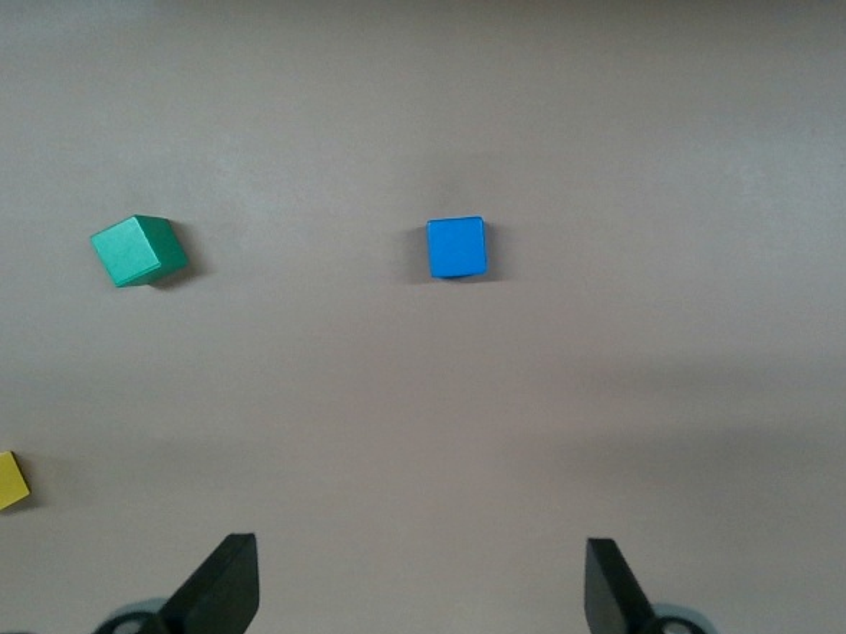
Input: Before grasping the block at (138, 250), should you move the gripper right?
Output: No.
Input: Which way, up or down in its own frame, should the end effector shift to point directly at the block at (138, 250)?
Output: up
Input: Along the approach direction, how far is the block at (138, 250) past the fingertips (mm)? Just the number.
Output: 335
